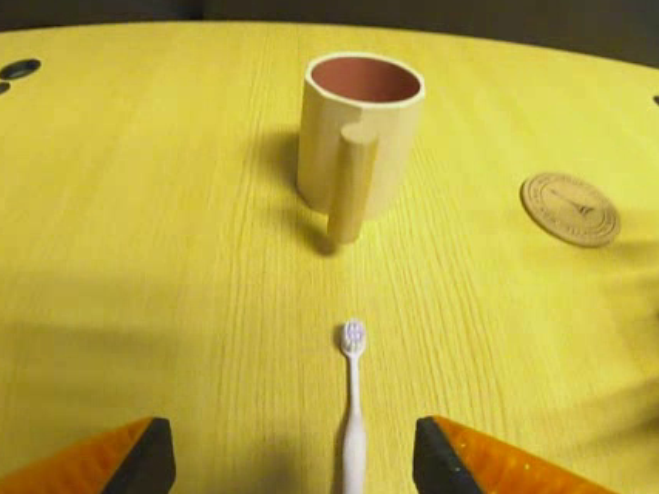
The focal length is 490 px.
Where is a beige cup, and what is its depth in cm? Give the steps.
Position in the image: (358, 87)
Endpoints: (300, 142), (408, 152)
Span in the image = √((408 - 300)² + (152 - 142)²) = 108 px
True span ≈ 7.0 cm
Distance from the camera = focal length · true span / span in the image = 490 · 7.0 / 108 = 31.8 cm
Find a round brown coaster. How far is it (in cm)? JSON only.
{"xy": [565, 203], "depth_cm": 36.9}
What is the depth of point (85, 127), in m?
0.41
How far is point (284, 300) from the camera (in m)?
0.29
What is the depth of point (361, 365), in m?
0.25
